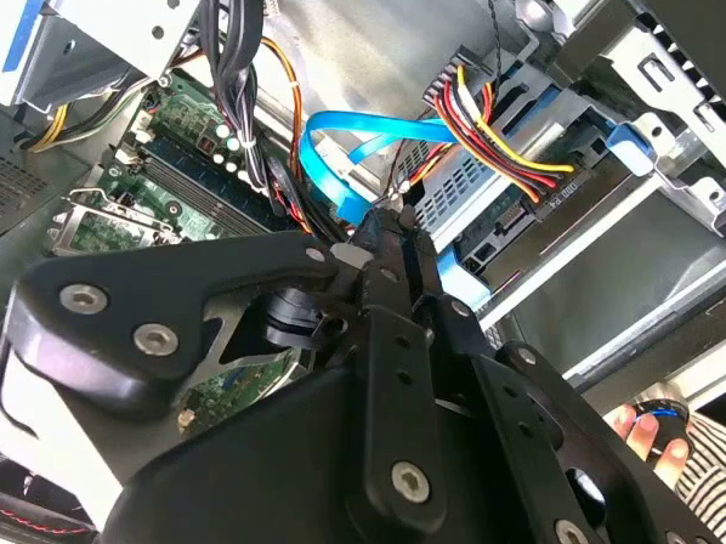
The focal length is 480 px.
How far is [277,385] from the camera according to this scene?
323 mm

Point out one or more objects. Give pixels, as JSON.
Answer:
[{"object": "flat blue disk wire", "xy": [318, 158]}]

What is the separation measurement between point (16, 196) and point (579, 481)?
30.6 cm

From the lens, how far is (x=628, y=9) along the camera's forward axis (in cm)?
13.0

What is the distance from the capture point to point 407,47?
29.1 cm

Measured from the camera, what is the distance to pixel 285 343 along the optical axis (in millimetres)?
107

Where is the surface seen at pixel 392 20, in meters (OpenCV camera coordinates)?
(0.018, -0.149, 0.283)

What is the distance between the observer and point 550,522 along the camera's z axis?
0.216ft

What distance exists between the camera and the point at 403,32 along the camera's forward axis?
28.6cm

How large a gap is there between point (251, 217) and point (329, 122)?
120mm

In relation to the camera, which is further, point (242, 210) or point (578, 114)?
point (242, 210)

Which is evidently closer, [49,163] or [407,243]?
[407,243]

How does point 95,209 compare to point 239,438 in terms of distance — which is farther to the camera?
point 95,209

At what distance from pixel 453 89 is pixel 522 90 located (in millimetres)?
64

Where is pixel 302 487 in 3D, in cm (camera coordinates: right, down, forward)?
(-0.8, 2.8, 6.3)

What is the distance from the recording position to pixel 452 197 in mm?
212

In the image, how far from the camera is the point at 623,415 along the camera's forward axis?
0.426 meters

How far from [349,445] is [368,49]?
0.897 ft
